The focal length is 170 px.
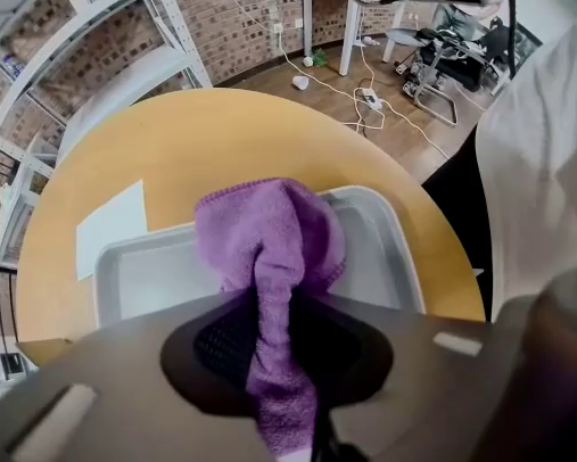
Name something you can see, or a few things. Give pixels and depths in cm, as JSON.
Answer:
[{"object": "tray", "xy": [147, 273], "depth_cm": 12.0}, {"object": "cloth", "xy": [271, 247], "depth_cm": 9.5}]

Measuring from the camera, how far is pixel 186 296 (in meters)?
0.117

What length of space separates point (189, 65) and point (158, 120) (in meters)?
0.706

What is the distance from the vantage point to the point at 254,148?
0.526 feet

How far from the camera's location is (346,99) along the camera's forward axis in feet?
3.516

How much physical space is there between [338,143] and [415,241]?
0.385 ft

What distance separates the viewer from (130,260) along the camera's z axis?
12.1cm

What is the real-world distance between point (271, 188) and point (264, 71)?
1.799 m

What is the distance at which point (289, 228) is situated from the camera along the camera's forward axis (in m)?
0.097

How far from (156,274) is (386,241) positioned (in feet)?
0.595

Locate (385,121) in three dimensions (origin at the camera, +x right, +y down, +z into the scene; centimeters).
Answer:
(73.2, -76.9, 102.7)

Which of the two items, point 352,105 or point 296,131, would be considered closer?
point 296,131

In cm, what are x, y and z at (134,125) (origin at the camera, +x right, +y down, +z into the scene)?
(-25.1, -16.6, 18.2)

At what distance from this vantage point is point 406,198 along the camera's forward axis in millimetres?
145

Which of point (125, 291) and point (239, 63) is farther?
point (239, 63)

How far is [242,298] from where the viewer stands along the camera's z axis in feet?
0.286

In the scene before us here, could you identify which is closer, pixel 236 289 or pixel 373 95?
pixel 236 289

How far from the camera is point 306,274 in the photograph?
0.355 feet
